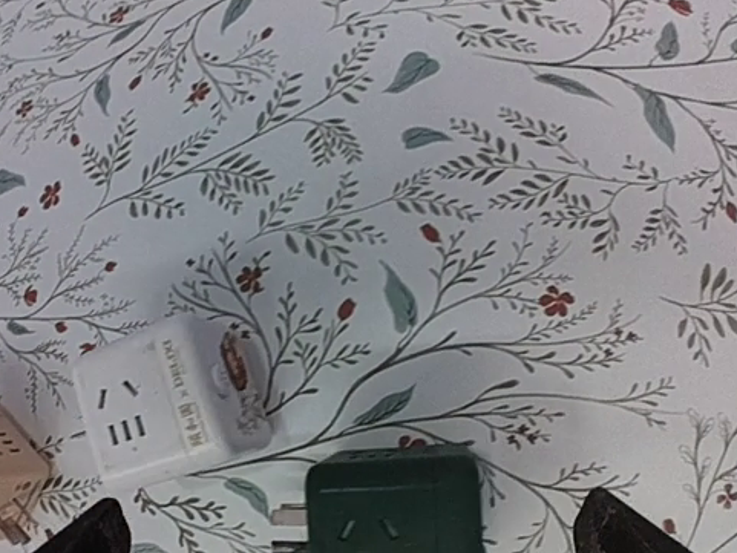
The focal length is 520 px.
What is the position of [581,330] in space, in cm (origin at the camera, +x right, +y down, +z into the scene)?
(9.3, 2.4, 21.5)

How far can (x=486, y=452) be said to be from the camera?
20.9 centimetres

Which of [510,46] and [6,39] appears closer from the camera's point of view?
[510,46]

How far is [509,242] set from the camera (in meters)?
0.228

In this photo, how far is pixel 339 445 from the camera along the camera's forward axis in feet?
0.711

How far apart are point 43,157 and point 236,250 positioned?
0.503ft

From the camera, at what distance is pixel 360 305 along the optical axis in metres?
0.229

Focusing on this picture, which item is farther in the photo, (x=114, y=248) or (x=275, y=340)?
(x=114, y=248)

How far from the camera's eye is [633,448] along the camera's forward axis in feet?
0.658

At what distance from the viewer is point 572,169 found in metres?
0.232

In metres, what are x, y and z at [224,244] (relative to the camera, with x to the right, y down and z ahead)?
(-0.069, -0.015, 0.244)

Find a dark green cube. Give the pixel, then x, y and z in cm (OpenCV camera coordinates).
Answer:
[397,533], at (1.0, 8.2, 15.3)

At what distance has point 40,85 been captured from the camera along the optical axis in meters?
0.289

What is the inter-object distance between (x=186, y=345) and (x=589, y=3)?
27.2 centimetres

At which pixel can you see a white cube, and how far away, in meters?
(144, 411), 0.171 meters

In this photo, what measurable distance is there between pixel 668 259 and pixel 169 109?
27.0 cm

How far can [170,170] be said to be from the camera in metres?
0.258

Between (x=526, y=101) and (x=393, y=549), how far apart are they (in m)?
0.208
